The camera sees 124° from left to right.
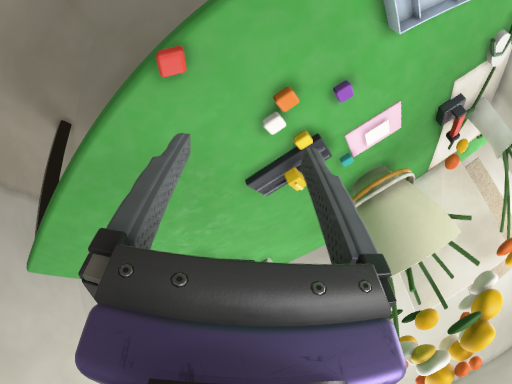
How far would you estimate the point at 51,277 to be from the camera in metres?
1.040

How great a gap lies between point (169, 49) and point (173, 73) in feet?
0.096

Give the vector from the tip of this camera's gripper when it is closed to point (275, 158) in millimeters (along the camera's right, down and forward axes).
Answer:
(46, -39, 317)

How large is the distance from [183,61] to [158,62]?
28mm

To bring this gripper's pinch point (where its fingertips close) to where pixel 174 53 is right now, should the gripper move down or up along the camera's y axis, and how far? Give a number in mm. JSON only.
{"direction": "up", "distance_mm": 120}

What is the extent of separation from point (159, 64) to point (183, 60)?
27 millimetres

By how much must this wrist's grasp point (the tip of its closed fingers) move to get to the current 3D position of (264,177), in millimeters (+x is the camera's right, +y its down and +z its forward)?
(24, -1, 331)

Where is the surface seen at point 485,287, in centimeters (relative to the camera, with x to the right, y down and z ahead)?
(64.4, 26.8, 39.9)

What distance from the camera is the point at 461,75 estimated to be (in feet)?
1.312

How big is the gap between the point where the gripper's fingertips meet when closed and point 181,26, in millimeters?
188

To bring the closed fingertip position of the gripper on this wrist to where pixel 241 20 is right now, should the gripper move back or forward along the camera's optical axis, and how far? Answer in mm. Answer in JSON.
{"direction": "forward", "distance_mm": 54}

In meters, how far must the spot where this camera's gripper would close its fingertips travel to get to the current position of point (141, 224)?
0.100

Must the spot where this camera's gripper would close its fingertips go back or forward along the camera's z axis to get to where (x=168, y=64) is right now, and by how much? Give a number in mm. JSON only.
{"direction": "forward", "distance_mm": 57}

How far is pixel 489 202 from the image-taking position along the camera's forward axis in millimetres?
1174

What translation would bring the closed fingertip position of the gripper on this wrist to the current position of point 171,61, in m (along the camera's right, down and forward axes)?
(-0.086, -0.113, 0.055)

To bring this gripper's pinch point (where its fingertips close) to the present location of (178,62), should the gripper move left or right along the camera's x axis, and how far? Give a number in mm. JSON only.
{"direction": "left", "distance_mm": 79}

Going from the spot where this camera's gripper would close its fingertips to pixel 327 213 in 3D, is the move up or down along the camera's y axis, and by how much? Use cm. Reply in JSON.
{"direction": "down", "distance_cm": 4.0}

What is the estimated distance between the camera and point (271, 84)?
0.317 meters

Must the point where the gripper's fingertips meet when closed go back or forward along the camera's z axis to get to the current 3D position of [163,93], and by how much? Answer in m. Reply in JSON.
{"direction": "forward", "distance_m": 0.105}

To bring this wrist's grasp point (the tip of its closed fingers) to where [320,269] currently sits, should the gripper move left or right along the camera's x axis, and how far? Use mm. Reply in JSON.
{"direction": "right", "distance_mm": 25}
